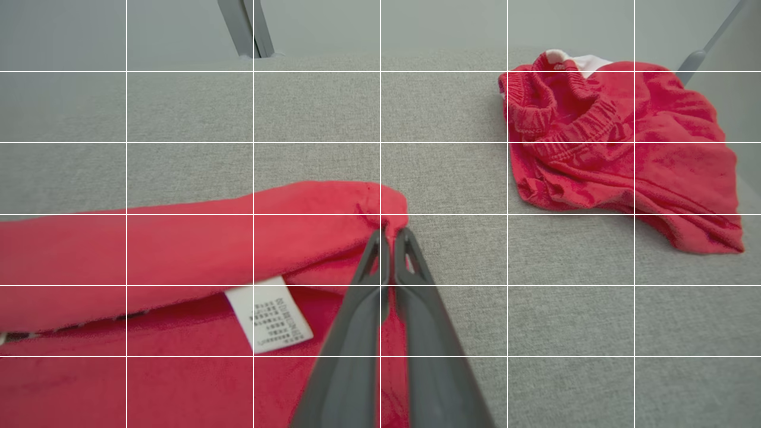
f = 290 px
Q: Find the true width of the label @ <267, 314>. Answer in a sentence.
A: Edge to edge, the label @ <267, 314> spans 2.3 cm.
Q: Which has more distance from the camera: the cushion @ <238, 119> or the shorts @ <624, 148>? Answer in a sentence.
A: Comparing the shorts @ <624, 148> with the cushion @ <238, 119>, the object at greater depth is the cushion.
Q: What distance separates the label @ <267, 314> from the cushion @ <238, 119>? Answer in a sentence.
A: Measured point to point, the label @ <267, 314> and the cushion @ <238, 119> are 19.3 cm apart.
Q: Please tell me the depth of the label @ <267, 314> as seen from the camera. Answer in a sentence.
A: The z-distance from the camera to the label @ <267, 314> is 11.4 cm.
